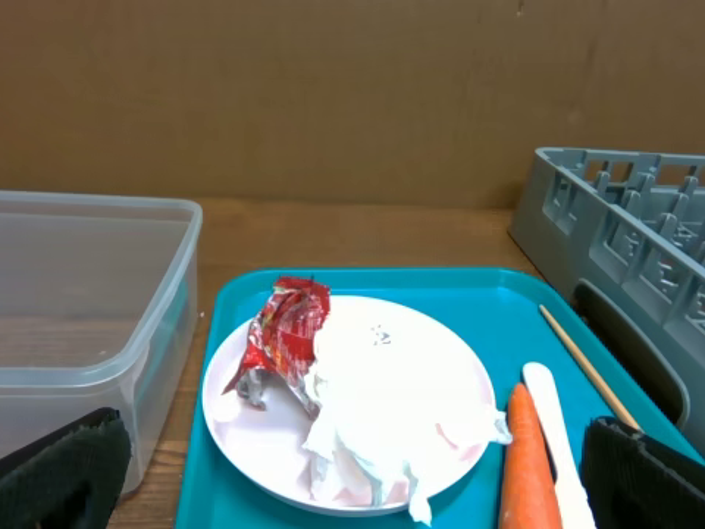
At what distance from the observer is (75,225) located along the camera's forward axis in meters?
0.35

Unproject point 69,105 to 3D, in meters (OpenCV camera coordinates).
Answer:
(-0.320, -0.181, 0.541)

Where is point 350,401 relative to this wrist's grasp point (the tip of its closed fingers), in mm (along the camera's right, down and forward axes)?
(-1, 42, 170)

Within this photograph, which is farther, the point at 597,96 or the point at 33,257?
the point at 597,96

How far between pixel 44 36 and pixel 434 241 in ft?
1.55

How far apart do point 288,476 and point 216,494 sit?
3.9 cm

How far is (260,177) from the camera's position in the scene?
59.7 cm

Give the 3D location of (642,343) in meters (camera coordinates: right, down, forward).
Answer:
(0.218, 0.059, 0.353)

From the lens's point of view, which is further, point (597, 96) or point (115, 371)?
point (597, 96)

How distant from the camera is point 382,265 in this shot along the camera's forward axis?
488 mm

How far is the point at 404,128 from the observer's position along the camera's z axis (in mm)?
578

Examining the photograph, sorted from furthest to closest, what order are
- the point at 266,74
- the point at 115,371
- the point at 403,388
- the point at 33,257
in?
1. the point at 266,74
2. the point at 33,257
3. the point at 403,388
4. the point at 115,371

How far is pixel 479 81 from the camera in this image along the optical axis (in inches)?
21.90

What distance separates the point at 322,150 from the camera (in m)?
0.59

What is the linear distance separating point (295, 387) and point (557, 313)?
0.827 ft

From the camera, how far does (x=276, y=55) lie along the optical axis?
0.53m

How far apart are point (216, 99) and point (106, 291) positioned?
273 millimetres

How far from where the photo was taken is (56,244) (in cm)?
35.7

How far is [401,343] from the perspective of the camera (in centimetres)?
35.2

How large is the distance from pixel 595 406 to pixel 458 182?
354mm

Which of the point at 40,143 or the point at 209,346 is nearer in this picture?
the point at 209,346

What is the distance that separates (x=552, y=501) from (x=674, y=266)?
20.4 centimetres

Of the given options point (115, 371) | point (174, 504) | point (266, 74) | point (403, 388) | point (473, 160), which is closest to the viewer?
point (115, 371)

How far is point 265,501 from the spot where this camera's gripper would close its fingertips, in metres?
0.19

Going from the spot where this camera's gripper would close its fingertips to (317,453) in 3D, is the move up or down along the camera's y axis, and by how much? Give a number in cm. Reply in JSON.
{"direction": "down", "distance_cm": 6.3}

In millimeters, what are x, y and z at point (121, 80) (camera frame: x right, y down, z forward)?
(-257, -205, 531)

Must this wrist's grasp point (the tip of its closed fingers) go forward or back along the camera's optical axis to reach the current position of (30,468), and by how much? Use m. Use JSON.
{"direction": "back", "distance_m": 0.026}
